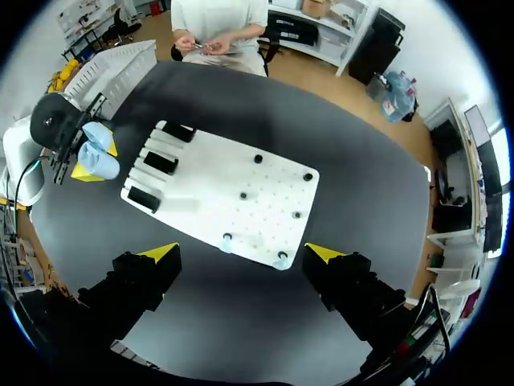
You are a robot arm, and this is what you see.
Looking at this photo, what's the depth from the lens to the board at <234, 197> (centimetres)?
The camera is separated from the board at <234, 197> by 24.1 cm.
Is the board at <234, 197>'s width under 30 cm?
Yes.
